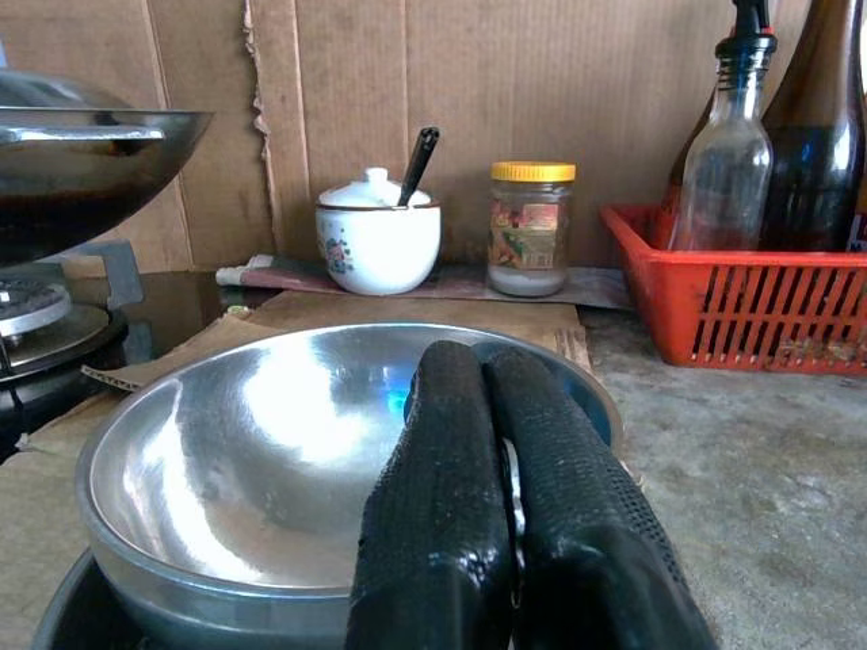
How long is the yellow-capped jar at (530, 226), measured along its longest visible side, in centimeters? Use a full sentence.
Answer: In the real world, the longest dimension of the yellow-capped jar at (530, 226) is about 11.5 centimeters.
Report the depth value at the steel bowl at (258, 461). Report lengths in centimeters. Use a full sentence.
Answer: From the viewpoint of this photo, the steel bowl at (258, 461) is 19.9 centimeters away.
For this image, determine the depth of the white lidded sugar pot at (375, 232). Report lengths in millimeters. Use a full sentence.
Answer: Seen from the camera, the white lidded sugar pot at (375, 232) lies at a depth of 474 millimeters.
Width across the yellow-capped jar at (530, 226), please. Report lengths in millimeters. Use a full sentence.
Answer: The width across the yellow-capped jar at (530, 226) works out to 67 millimeters.
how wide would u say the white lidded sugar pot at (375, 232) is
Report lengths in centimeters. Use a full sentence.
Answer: The breadth of the white lidded sugar pot at (375, 232) is about 11.0 centimeters.
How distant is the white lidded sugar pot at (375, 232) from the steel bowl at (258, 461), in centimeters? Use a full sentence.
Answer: Measured in 3D, the distance from the steel bowl at (258, 461) to the white lidded sugar pot at (375, 232) is 30.2 centimeters.
